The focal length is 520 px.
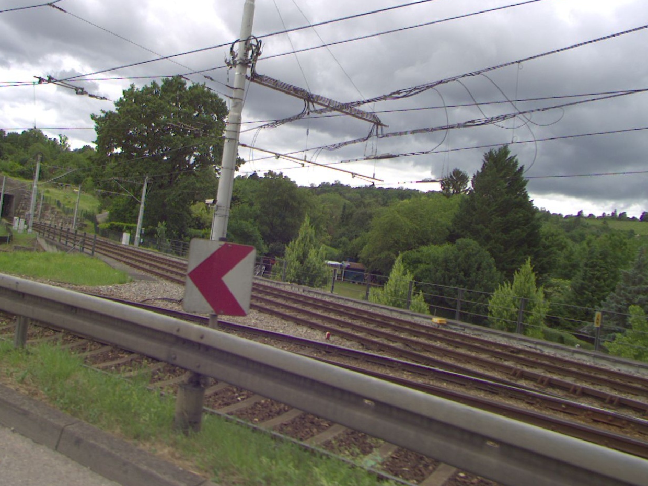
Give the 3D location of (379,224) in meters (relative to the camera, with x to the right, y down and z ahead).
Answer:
(6.72, -2.14, 64.12)

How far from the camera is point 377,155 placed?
13848 mm

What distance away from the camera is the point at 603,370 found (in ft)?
42.1

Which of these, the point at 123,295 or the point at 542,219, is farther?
the point at 542,219

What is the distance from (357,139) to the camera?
19.5 metres

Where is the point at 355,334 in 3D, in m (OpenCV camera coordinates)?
(0.72, 2.10, 12.57)

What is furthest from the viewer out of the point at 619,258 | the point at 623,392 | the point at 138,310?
the point at 619,258

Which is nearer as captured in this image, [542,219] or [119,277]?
[119,277]

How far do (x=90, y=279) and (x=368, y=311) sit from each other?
9883mm

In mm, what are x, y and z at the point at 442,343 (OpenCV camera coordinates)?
(3145, 2568, 14213)

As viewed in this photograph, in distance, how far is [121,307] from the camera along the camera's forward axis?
1334 centimetres

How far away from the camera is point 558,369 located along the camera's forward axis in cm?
1208

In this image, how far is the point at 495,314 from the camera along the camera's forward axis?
144ft

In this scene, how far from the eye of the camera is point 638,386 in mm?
11847

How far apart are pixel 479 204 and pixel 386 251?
43.6ft

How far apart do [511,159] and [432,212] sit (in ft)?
37.9

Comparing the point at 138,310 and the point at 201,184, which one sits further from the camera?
the point at 201,184

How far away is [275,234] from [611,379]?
2306 inches

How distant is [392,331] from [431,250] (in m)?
43.8

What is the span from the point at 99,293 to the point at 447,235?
5706 centimetres

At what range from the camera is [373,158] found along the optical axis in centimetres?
1403

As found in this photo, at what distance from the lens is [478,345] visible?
15.1m

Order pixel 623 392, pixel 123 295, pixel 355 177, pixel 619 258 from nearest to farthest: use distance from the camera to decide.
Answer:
pixel 623 392, pixel 123 295, pixel 355 177, pixel 619 258
